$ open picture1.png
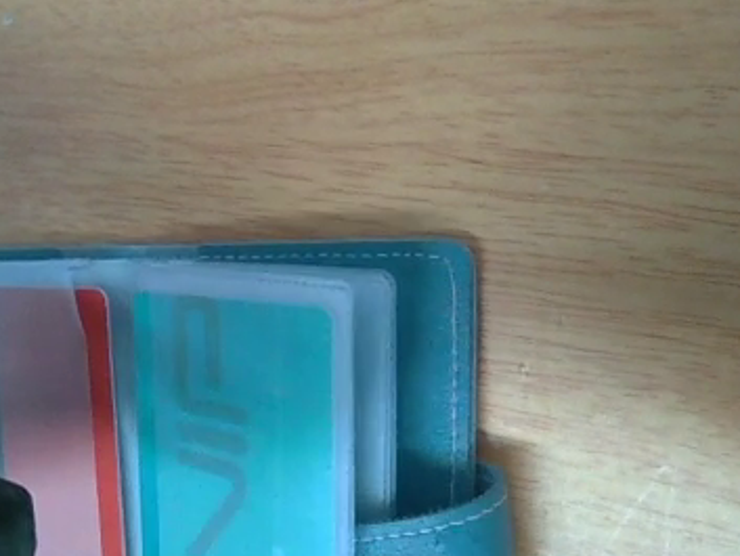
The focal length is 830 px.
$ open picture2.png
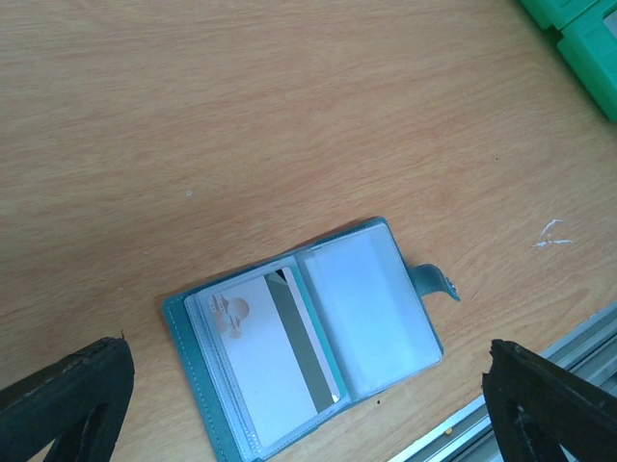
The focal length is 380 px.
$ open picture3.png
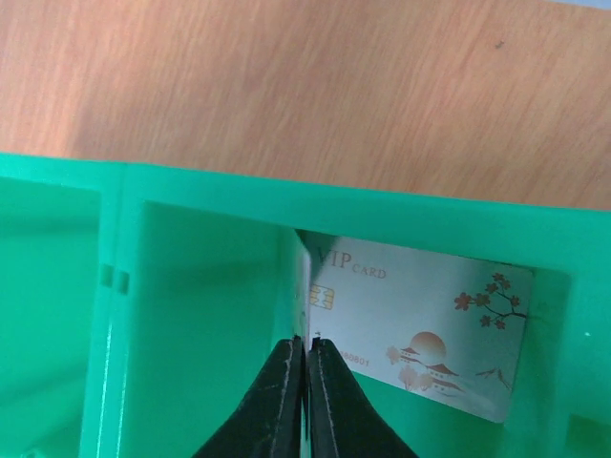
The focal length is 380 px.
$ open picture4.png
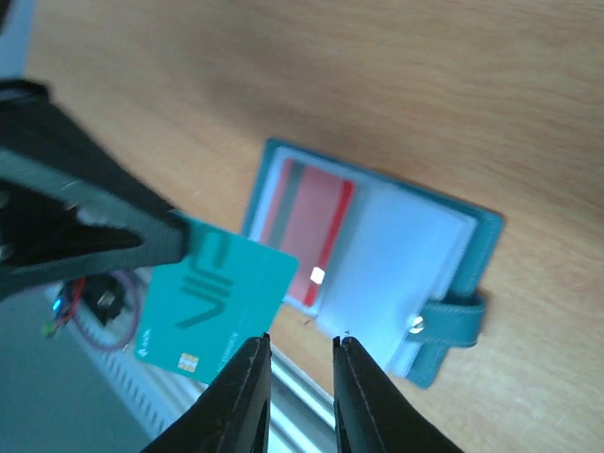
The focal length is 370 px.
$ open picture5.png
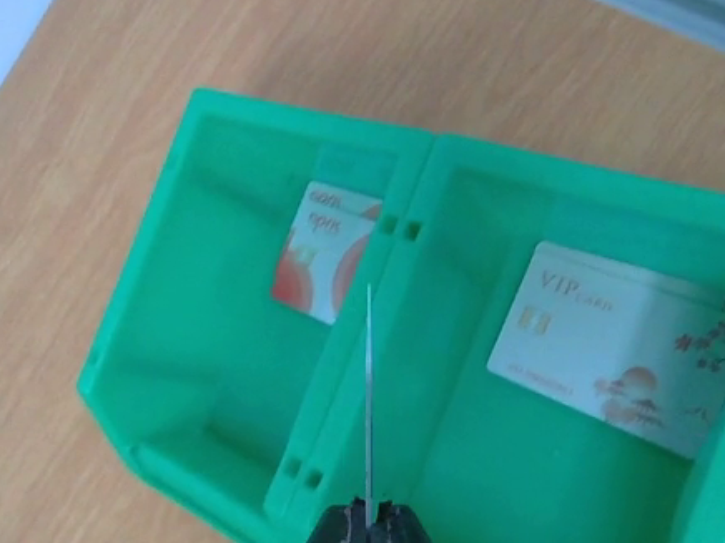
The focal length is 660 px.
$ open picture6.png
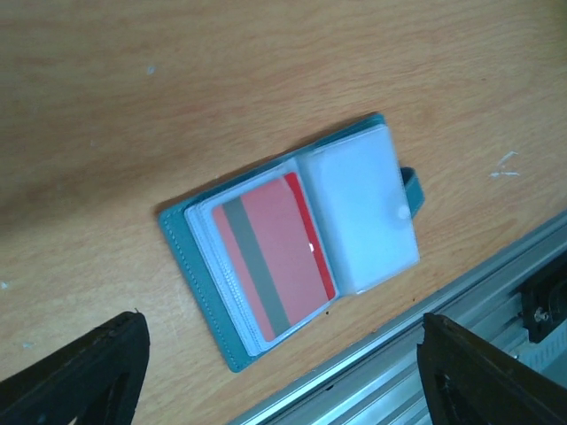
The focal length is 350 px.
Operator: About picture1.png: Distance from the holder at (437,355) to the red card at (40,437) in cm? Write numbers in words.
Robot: Ten centimetres
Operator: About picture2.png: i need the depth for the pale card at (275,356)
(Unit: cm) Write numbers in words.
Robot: Twenty-one centimetres
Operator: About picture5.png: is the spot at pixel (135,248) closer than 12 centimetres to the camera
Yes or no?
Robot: No
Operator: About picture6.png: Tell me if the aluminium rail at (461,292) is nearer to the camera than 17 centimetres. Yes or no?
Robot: No
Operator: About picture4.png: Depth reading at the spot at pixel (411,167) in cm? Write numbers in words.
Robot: Twenty-one centimetres
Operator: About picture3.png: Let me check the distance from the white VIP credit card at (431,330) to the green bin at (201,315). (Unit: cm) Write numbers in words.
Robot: Eight centimetres
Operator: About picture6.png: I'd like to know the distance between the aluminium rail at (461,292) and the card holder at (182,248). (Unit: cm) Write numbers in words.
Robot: Twenty-five centimetres
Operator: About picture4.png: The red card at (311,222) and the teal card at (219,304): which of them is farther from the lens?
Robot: The red card
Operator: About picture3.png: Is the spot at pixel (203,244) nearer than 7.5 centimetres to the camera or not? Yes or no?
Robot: No
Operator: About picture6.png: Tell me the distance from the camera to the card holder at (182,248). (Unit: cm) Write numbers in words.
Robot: Eighteen centimetres
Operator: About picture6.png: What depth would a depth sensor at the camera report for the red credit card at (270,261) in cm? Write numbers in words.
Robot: Nineteen centimetres
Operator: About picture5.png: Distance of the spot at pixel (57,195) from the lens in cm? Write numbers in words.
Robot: Forty-four centimetres
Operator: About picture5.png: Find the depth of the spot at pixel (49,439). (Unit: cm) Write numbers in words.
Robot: Thirty-nine centimetres
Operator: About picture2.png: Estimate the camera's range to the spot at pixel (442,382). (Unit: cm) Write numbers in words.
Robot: Twenty-six centimetres
